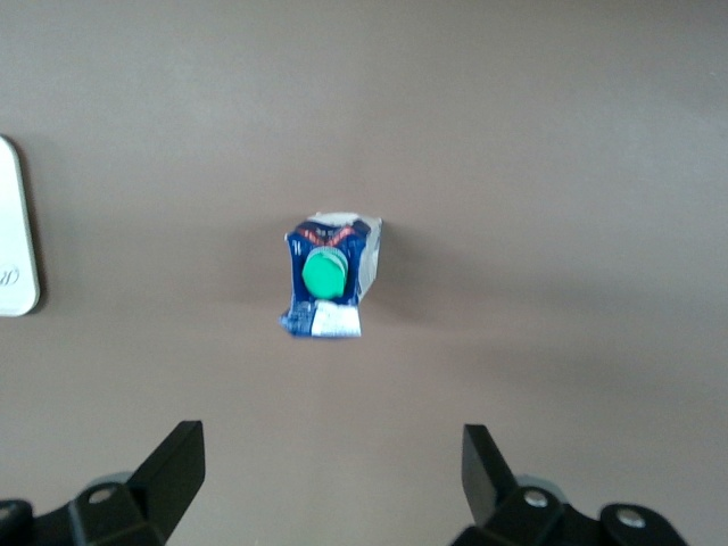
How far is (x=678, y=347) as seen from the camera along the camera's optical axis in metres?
0.503

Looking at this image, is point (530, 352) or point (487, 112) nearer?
point (487, 112)

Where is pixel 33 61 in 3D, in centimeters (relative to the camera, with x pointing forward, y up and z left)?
(48.4, 23.6, 36.9)

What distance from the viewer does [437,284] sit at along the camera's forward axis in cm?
50.7

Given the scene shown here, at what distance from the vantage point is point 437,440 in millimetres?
551

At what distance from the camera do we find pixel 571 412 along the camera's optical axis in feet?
1.738

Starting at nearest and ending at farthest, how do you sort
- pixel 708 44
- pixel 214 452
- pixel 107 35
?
pixel 708 44 < pixel 107 35 < pixel 214 452

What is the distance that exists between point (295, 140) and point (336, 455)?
392 millimetres

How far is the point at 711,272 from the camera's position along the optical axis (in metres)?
0.482

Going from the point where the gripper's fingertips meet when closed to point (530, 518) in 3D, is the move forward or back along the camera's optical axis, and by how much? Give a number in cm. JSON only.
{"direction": "back", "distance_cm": 6.6}

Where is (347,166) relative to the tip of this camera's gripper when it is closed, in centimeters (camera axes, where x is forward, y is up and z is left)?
(32.1, 17.9, 1.1)

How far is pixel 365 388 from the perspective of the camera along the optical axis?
54.3 centimetres

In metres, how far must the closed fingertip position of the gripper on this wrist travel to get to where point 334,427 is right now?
0.417

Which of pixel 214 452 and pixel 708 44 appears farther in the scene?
pixel 214 452

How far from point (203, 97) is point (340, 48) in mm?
159

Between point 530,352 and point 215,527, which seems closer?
point 530,352

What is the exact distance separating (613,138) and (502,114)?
0.120 meters

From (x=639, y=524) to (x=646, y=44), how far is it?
49.9cm

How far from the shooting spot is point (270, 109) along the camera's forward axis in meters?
0.477

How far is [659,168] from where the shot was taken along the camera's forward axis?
1.517ft

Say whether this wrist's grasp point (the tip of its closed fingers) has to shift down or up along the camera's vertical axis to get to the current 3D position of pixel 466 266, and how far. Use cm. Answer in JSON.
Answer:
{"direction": "up", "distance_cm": 6.9}

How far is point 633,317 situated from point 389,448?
33.0 centimetres

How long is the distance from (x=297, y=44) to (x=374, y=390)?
40.2cm

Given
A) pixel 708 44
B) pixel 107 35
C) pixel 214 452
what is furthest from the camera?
pixel 214 452

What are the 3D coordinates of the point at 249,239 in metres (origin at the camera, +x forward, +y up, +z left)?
(0.511, 0.041, 0.136)

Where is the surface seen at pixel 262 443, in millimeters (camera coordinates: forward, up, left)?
(570, -219, 136)

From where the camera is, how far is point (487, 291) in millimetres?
505
